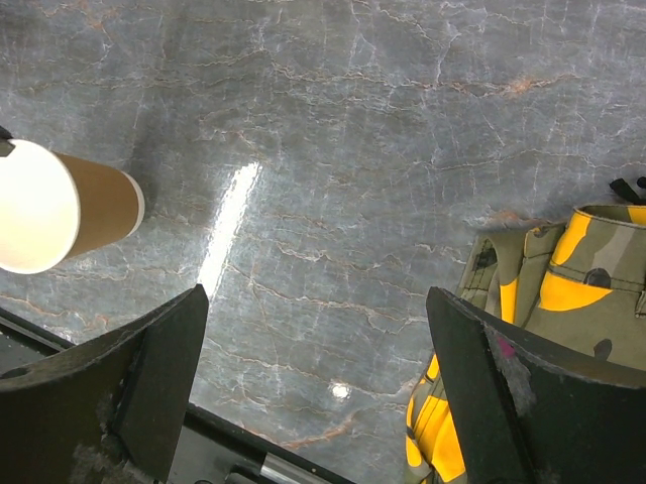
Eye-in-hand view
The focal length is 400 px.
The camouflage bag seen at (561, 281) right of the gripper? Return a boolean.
True
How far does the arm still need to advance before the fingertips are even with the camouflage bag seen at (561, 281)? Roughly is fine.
7 cm
